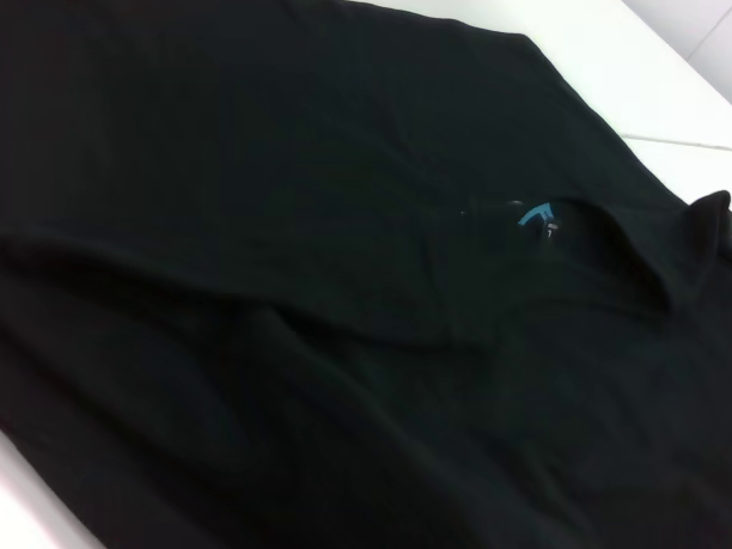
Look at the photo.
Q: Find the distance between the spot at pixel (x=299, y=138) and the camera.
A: 36.6 cm
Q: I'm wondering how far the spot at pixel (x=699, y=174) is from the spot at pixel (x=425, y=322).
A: 43.5 cm
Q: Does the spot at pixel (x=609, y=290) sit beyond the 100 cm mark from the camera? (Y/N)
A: N
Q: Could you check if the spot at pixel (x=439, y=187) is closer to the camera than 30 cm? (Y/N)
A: N
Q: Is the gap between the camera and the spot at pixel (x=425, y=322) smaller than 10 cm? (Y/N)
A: N
